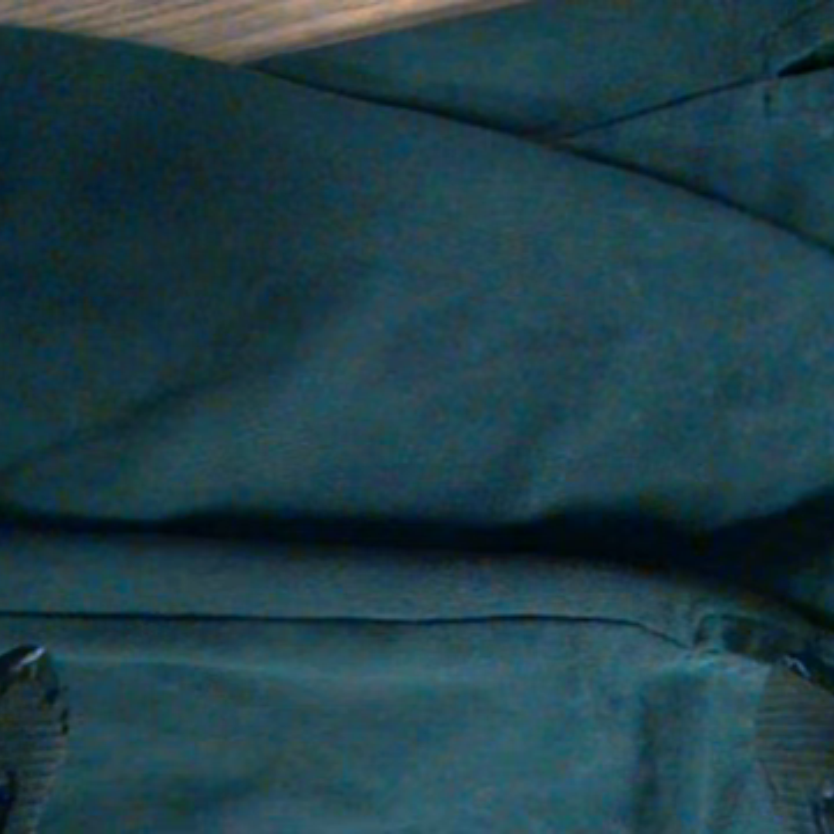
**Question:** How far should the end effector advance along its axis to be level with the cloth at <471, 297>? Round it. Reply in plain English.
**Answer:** It's 5 inches.

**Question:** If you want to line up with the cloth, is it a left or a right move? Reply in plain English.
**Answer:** Confirmed: right.

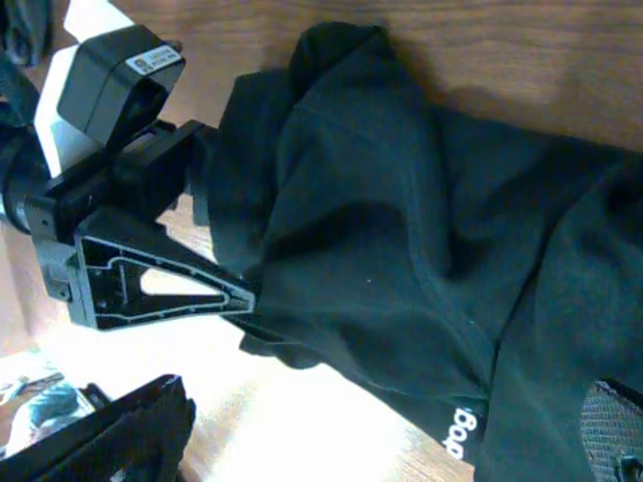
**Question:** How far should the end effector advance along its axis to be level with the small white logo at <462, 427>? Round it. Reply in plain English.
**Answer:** It's 3 inches.

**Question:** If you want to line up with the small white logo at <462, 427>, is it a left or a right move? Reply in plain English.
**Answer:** Confirmed: right.

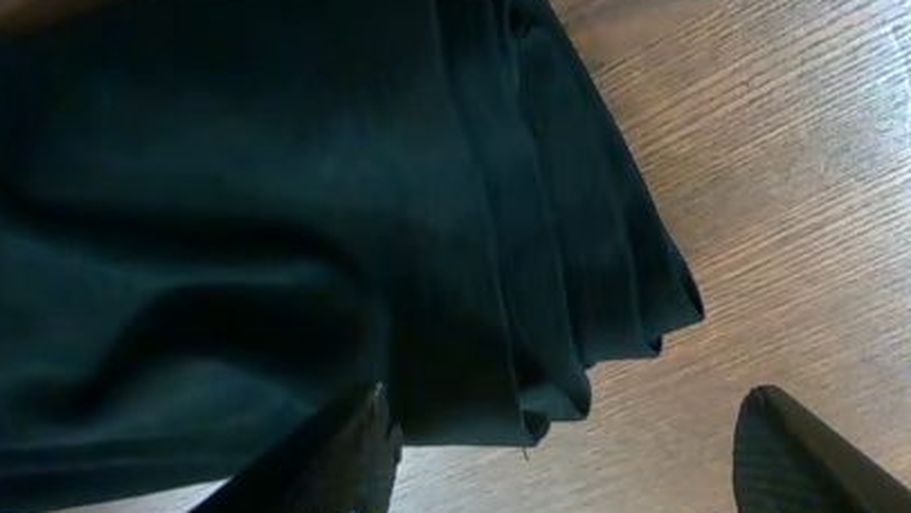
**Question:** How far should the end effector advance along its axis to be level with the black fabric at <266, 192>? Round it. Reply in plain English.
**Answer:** It's 3 inches.

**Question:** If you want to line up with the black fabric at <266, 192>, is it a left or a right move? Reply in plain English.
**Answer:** Confirmed: left.

